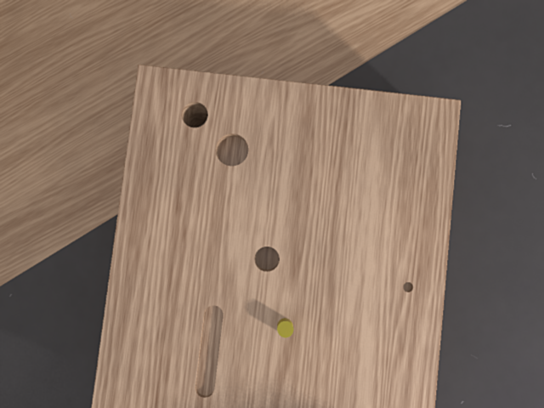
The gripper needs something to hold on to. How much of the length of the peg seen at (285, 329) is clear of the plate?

0.9 cm.

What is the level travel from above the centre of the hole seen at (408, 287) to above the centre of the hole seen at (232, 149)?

13.6 cm.

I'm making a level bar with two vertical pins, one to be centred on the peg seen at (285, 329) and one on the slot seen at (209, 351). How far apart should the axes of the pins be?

4.8 cm.

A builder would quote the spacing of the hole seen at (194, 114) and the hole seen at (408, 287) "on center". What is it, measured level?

16.7 cm.

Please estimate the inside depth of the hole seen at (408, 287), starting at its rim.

0.4 cm.

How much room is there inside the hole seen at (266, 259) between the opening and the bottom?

1.3 cm.

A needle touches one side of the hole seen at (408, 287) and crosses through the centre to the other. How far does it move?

0.6 cm.

